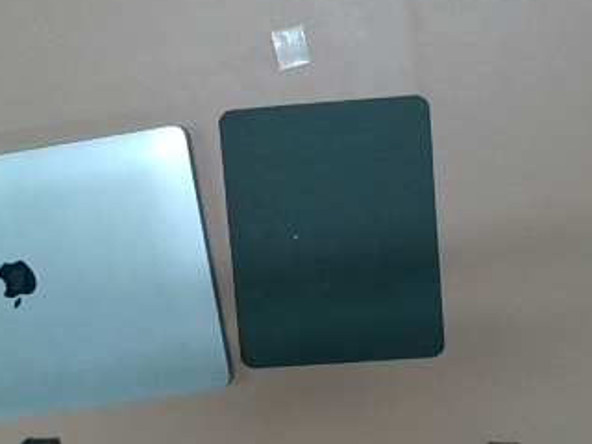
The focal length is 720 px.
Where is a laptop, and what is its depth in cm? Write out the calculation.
Location: (21, 282)
Edges: (2, 154), (45, 411)
Span in pixels = √((45 - 2)² + (411 - 154)²) = 261 px
True span ≈ 21.0 cm
Depth = focal length × true span / span in pixels = 720 × 21.0 / 261 = 57.9 cm
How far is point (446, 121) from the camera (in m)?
0.552
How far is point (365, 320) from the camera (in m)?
0.569
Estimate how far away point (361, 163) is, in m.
0.556
